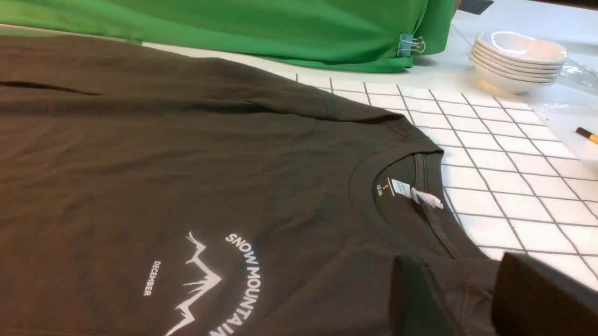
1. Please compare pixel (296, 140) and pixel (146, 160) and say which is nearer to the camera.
pixel (146, 160)
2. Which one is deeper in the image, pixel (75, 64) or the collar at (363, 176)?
pixel (75, 64)
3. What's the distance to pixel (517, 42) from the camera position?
638 millimetres
